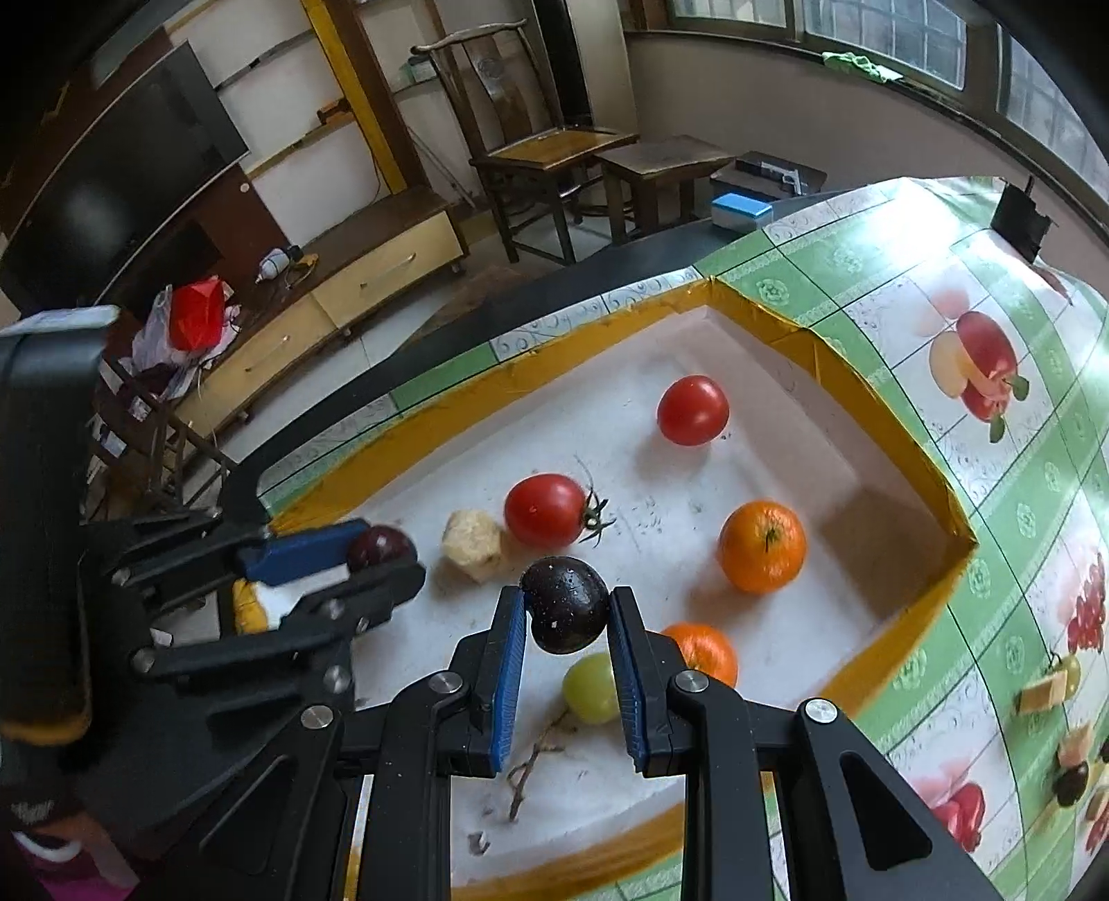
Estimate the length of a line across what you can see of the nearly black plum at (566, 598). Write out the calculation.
True span ≈ 2.8 cm
Edge pixels: (555, 556), (580, 649)
Apparent span = √((580 - 555)² + (649 - 556)²) = 96 px
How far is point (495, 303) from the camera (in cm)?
27.4
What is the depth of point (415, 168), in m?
1.352
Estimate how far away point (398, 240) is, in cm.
128.3
